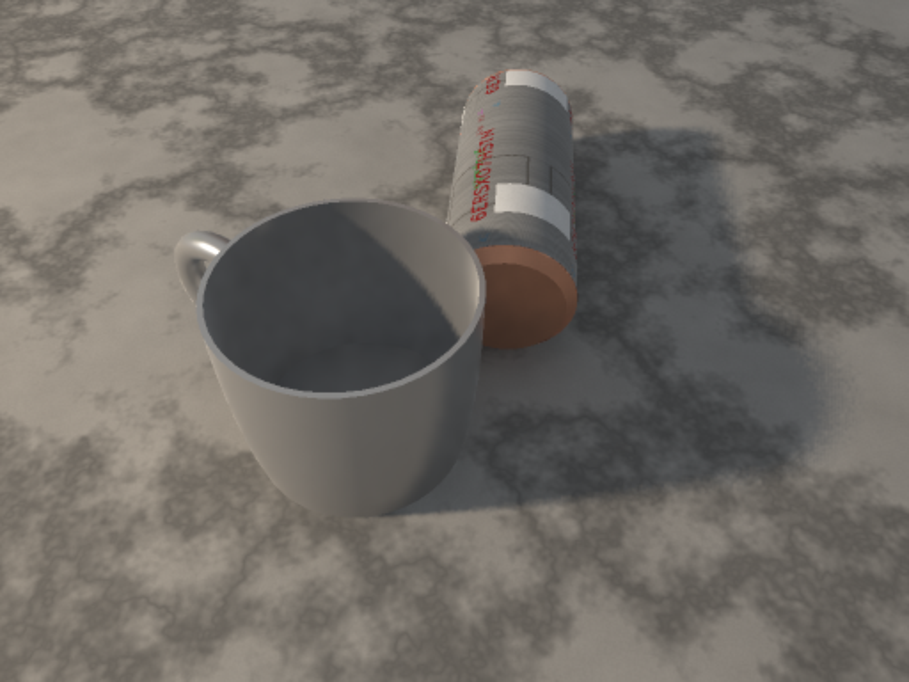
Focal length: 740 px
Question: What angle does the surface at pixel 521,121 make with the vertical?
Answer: 87 deg.

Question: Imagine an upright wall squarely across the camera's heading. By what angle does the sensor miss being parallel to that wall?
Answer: 48 deg.

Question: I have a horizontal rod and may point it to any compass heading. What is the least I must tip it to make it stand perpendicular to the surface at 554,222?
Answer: 52 deg.

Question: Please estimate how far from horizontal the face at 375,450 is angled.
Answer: 88 deg.

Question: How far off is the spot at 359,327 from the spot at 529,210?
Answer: 0.079 metres.

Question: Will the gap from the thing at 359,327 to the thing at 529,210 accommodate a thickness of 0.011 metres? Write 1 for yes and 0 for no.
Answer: 0

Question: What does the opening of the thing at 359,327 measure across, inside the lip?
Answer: 0.081 metres.

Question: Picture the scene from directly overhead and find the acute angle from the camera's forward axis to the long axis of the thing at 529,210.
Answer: 4 deg.

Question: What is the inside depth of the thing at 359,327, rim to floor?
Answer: 0.066 metres.

